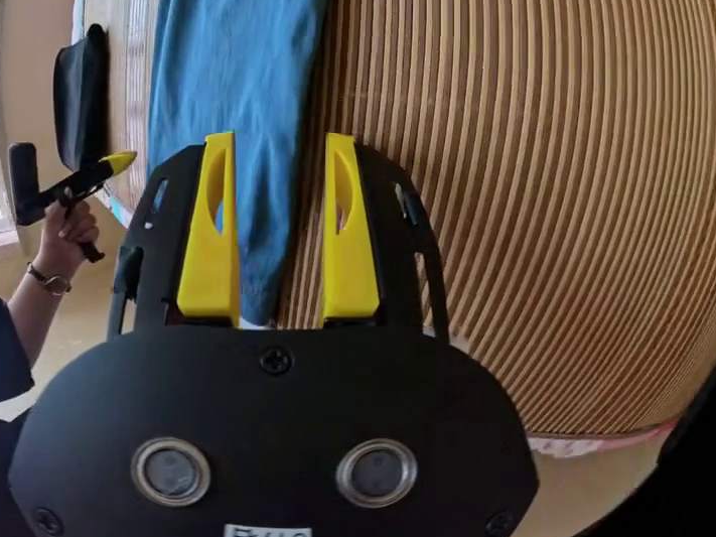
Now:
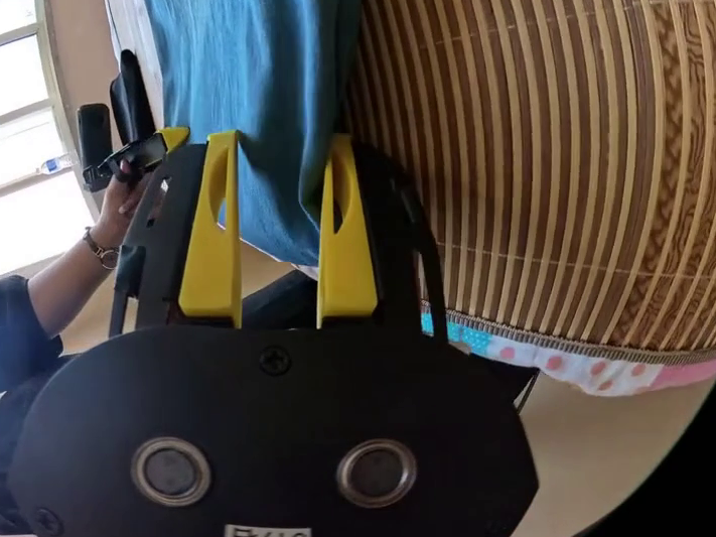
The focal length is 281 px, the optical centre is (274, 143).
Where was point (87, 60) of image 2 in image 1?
[35, 8]
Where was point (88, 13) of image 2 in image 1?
out of view
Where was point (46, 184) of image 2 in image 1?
out of view
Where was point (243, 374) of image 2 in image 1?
on the gripper
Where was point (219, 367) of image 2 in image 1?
on the gripper
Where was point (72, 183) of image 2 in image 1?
out of view
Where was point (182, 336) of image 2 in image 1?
on the gripper
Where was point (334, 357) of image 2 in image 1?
on the gripper
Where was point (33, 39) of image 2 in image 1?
out of view
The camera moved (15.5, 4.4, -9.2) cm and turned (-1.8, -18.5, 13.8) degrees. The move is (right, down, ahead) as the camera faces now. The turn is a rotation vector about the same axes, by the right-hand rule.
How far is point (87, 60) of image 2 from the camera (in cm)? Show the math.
Same point in image 1: (35, 8)
Lens distortion: too large to triangulate
Depth by eye ≈ 117.2 cm
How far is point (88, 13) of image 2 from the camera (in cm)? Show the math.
Same point in image 1: out of view, so can't triangulate
Depth by eye ≈ 114.3 cm
